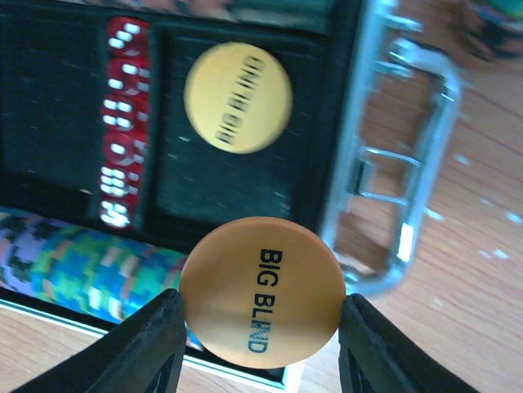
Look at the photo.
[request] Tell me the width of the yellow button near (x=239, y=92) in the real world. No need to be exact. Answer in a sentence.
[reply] The width across the yellow button near (x=239, y=92) works out to 0.05 m.
